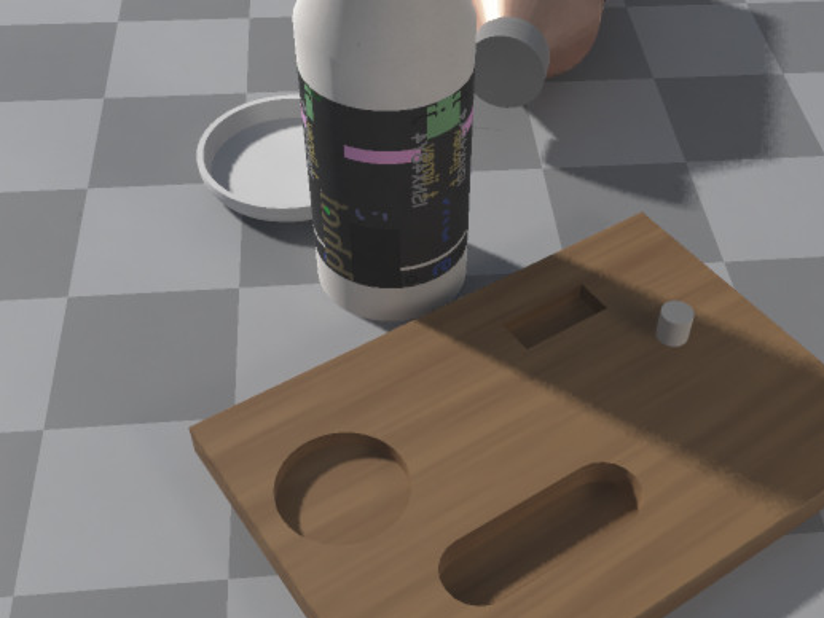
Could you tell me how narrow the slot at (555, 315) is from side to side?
Roughly 1.3 centimetres
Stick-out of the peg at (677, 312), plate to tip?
Roughly 1.0 centimetres
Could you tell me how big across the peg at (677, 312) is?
Roughly 1.0 centimetres
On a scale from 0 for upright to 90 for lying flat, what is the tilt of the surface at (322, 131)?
Roughly 0 degrees
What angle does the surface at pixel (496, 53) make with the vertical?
Roughly 0 degrees
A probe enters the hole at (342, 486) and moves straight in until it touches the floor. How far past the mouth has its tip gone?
Roughly 0.5 centimetres
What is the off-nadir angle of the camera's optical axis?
Roughly 44 degrees
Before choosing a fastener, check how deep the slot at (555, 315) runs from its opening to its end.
Roughly 0.6 centimetres
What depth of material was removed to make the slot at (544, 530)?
Roughly 1.0 centimetres
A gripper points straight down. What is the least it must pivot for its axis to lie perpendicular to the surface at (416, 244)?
Roughly 90 degrees
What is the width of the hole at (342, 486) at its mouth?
Roughly 3.8 centimetres
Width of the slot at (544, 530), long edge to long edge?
Roughly 2.1 centimetres
